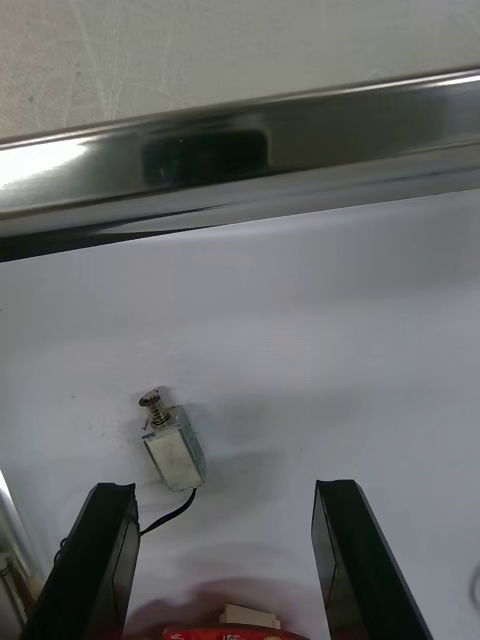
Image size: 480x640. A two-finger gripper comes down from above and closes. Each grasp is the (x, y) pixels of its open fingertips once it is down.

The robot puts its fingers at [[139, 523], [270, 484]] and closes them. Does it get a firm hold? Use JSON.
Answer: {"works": false, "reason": "misses"}

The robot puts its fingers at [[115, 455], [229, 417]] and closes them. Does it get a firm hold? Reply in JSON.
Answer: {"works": true}

